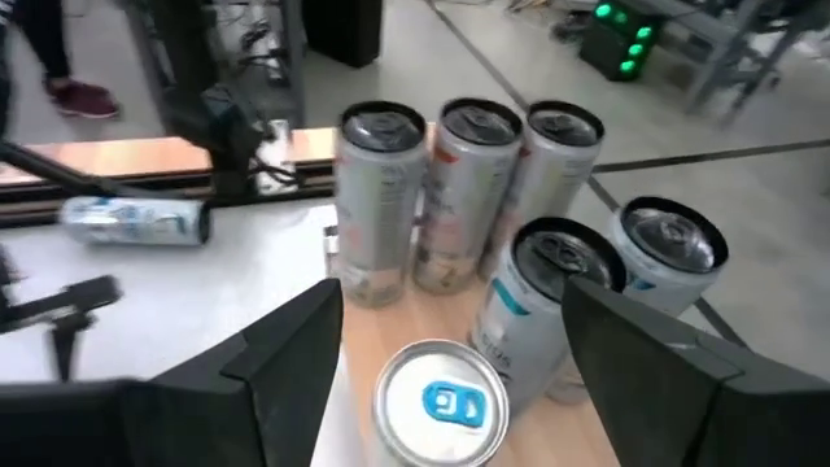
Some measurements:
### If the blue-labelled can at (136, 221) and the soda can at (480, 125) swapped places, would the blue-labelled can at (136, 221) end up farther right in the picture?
Yes.

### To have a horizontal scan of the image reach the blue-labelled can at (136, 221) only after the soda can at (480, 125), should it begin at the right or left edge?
Right.

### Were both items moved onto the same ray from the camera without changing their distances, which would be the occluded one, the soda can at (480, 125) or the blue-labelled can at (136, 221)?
The blue-labelled can.

